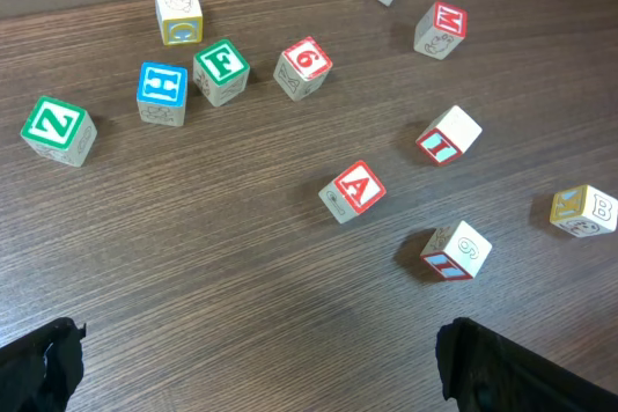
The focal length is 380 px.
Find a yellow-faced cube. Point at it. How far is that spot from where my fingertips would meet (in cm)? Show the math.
Where the fingertips would meet: pixel (263, 337), depth: about 9.5 cm
Yellow-faced cube: pixel (583, 212), depth: about 28.9 cm
Ahead = object depth - fingertip depth = 28.9 - 9.5 = 19.4 cm
Right of the fingertips: about 24.7 cm
Down from the fingertips: about -2.7 cm
Distance = sqrt(ahead^2 + right^2 + down^2) = sqrt(19.4^2 + 24.7^2 + (-2.7)^2) = 31.5 cm
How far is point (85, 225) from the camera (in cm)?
24.3
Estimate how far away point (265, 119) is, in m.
0.288
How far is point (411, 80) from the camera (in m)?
0.327
